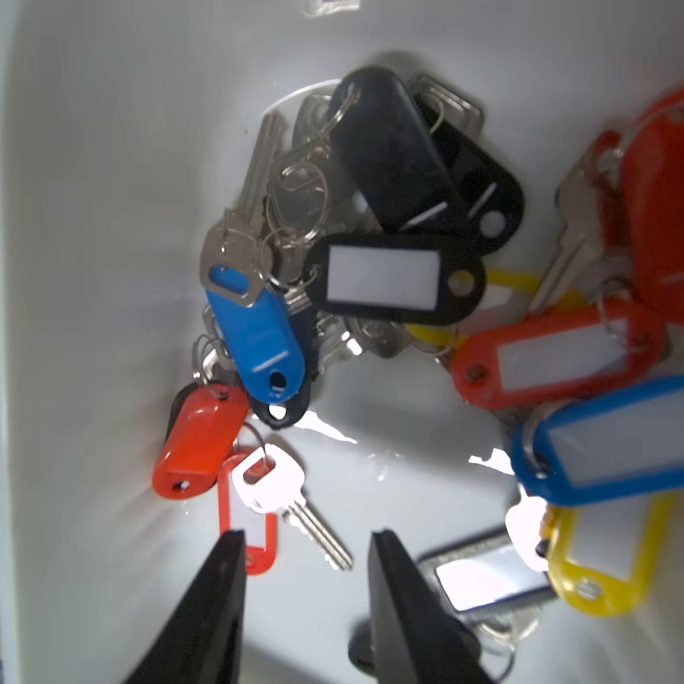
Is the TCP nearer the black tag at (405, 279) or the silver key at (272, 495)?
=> silver key
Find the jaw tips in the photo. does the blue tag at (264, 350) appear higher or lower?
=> higher
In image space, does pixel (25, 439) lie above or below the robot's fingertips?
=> above
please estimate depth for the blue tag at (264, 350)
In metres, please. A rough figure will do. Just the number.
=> 0.12
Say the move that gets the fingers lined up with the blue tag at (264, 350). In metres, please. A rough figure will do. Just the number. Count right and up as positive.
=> -0.01, 0.03
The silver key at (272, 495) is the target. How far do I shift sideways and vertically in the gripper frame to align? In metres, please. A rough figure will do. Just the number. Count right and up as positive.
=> -0.01, -0.02
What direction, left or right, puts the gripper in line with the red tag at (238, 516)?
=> left
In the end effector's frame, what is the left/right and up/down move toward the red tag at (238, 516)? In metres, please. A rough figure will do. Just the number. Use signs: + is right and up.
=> -0.02, -0.03
